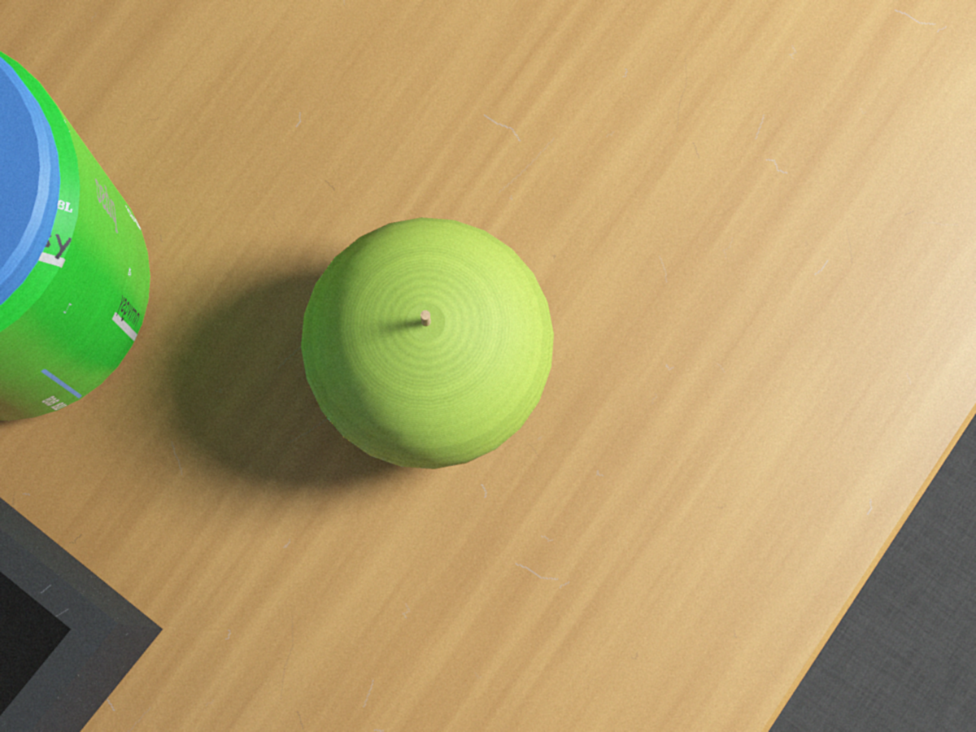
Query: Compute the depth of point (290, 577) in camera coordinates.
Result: By my estimate, point (290, 577) is 55.4 centimeters from the camera.
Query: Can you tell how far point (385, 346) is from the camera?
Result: Relative to the camera, point (385, 346) sits at a depth of 50.0 centimeters.
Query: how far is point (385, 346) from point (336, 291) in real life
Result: distance from point (336, 291) to point (385, 346) is roughly 2.4 centimeters
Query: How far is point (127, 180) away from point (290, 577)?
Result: As the crow flies, point (127, 180) to point (290, 577) is 13.2 centimeters.
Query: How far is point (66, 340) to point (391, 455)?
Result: Measured point to point, point (66, 340) and point (391, 455) are 9.4 centimeters apart.
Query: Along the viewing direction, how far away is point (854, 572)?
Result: The estimated depth of point (854, 572) from the camera is 55.7 centimeters.
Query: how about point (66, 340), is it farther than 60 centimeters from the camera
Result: No.
